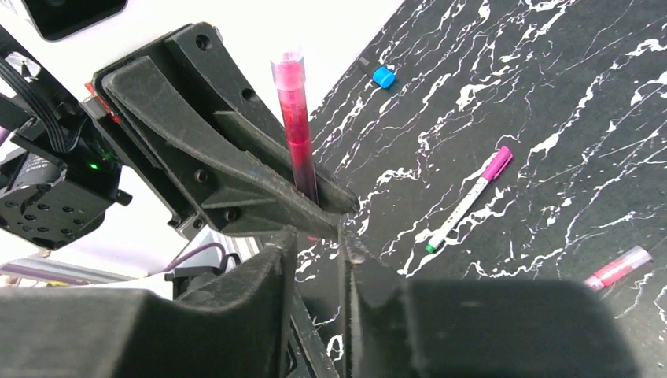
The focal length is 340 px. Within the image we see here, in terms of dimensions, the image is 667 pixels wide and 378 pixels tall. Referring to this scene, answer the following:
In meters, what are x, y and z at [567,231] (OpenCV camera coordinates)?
(0.213, 0.036, 0.309)

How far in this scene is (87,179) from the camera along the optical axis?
0.777 feet

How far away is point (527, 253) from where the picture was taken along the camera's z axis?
0.323 metres

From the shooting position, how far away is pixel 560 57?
38.0cm

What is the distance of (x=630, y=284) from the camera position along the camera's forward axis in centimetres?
26.8

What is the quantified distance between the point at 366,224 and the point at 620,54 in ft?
1.073

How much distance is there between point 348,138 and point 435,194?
193 mm

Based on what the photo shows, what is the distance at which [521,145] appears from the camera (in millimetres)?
368

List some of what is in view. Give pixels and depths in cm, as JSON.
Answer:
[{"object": "blue cap", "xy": [383, 76], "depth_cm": 53.4}, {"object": "white pen", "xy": [464, 201], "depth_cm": 37.7}]

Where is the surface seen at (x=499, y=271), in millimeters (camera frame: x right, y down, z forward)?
(162, 77, 332)

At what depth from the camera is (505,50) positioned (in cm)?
43.0

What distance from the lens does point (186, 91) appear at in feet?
0.549

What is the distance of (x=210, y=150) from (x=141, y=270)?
70.4 cm

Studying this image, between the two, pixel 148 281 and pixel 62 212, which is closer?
pixel 62 212

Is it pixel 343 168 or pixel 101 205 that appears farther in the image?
pixel 343 168

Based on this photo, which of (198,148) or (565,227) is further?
(565,227)

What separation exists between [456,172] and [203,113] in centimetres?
31.5

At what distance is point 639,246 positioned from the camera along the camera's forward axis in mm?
274
